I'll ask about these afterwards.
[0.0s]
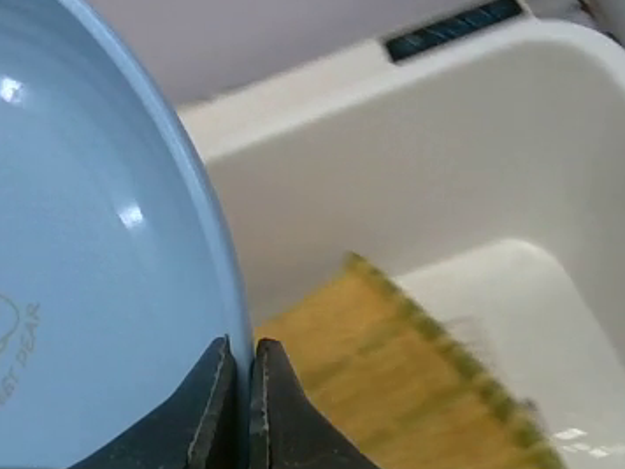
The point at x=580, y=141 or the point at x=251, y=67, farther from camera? the point at x=251, y=67
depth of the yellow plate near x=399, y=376 roughly 0.336 m
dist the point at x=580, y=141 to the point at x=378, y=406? roughly 0.158 m
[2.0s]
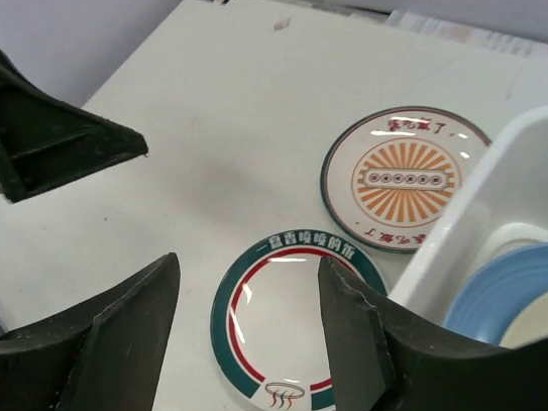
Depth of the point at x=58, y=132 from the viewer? roughly 0.242 m
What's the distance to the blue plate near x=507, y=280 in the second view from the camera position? roughly 0.307 m
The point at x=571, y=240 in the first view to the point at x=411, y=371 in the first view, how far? roughly 0.126 m
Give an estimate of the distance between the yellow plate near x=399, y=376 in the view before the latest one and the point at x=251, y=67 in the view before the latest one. roughly 0.359 m
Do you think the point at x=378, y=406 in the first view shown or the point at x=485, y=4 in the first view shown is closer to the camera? the point at x=378, y=406 in the first view shown
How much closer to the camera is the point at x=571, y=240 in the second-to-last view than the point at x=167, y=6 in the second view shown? 0.454 m
